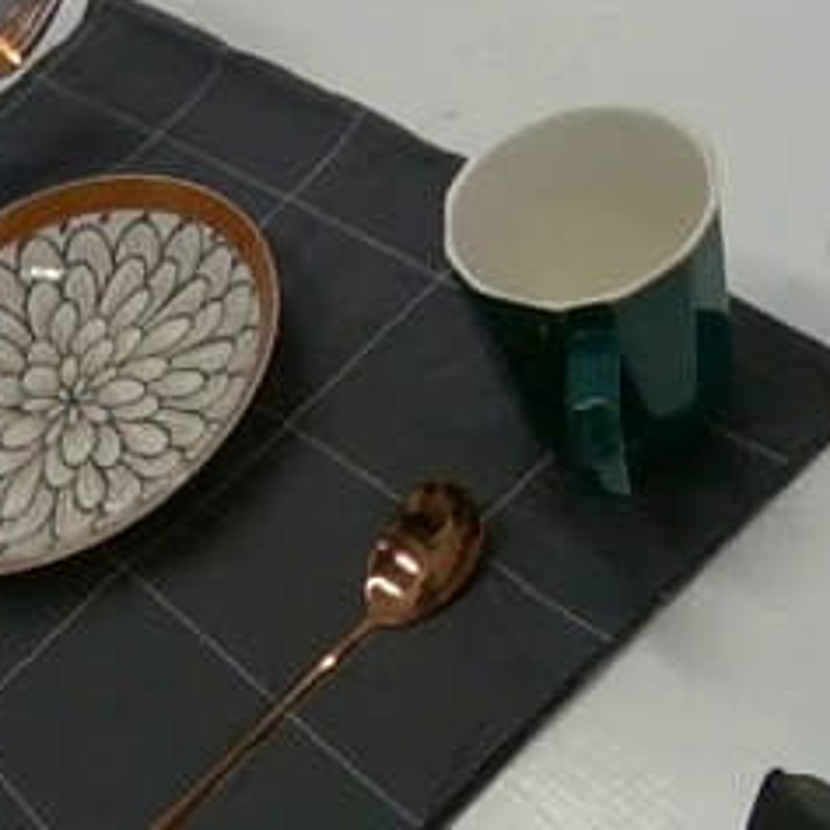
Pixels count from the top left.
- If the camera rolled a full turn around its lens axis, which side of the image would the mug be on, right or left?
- Right.
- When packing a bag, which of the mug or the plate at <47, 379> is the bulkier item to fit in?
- The plate.
